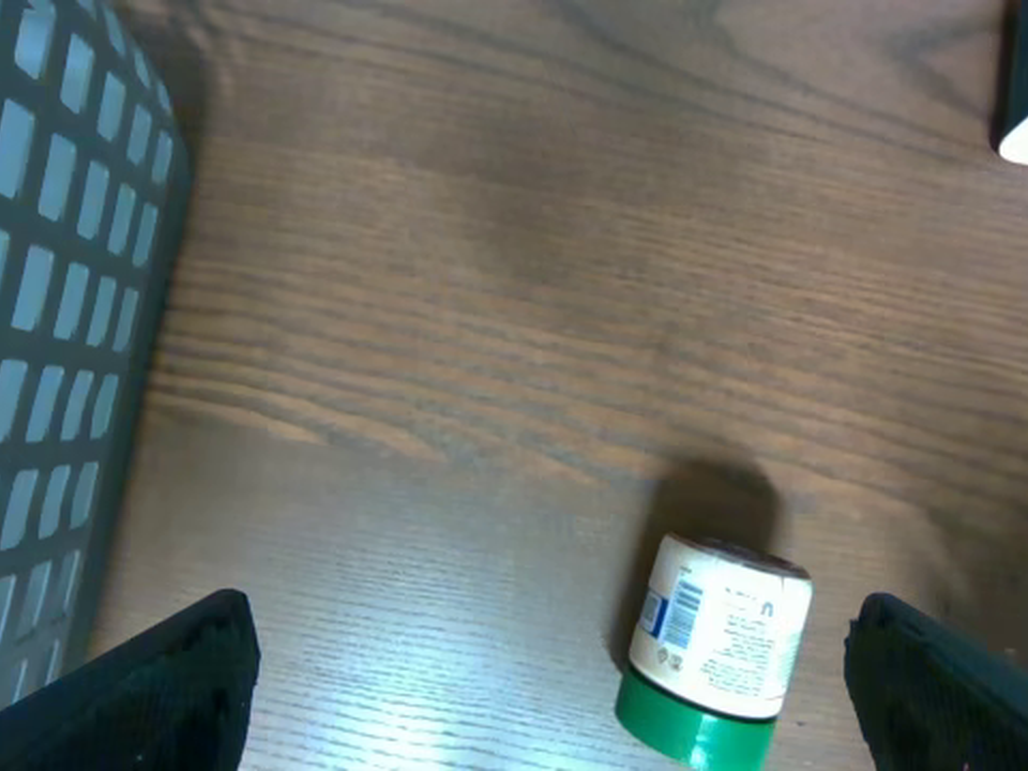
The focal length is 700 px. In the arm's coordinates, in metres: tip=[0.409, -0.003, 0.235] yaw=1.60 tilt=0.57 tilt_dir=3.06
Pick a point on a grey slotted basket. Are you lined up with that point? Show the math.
Grey slotted basket: at (24, 163)
Going straight down, the gripper lands at: (509, 509)
Offset right in the picture ~ -0.146 m
Offset up in the picture ~ 0.109 m
Picture right, in the arm's axes = (cos(yaw), sin(yaw)) = (cos(1.60), sin(1.60)) = (-0.029, 1.000)
Picture up, in the arm's axes = (-sin(yaw), cos(yaw)) = (-1.000, -0.029)
Move = offset right * picture right + offset up * picture up = -0.146 * (-0.029, 1.000) + 0.109 * (-1.000, -0.029) = (-0.105, -0.149) m
Target = tip + move = (0.409, -0.003) + (-0.105, -0.149) = (0.304, -0.152) m
Length of the move = sqrt((-0.105)**2 + (-0.149)**2) = 0.182 m
Lined up (within 0.02 m)? 0.182 >= 0.02, so no
